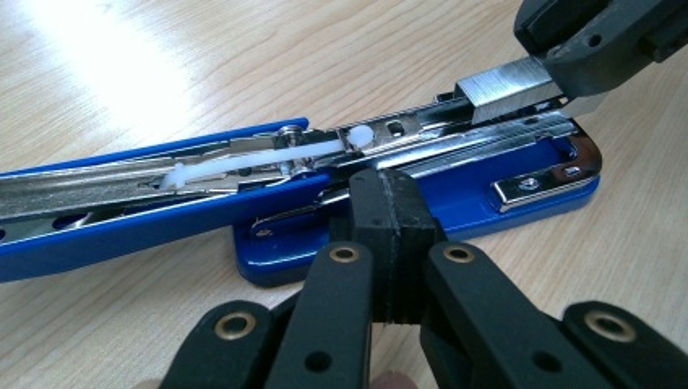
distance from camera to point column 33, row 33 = 186 mm.
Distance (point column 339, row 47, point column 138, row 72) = 100 mm.
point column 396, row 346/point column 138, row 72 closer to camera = Point column 396, row 346.
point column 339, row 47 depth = 183 mm.
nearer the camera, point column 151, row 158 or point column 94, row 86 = Point column 151, row 158.
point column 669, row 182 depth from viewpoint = 136 mm.
